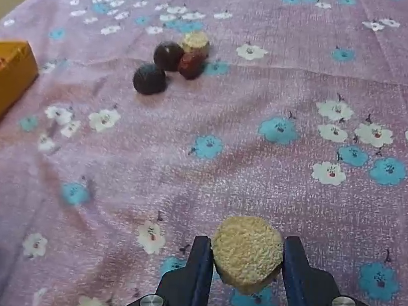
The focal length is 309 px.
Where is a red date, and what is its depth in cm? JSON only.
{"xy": [190, 64], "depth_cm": 23.3}
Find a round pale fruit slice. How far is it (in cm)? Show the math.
Pixel: (247, 253)
Opposite edges: (247, 215), (247, 294)
Apparent size = 294 - 215 = 79 px
Physical size: about 3.1 cm
Distance = focal length * physical size / apparent size = 309 * 3.1 / 79 = 12.1 cm
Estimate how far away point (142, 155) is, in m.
0.193
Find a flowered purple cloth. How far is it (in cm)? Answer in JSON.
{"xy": [297, 141], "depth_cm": 19.8}
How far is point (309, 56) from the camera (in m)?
0.264
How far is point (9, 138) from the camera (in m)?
0.211
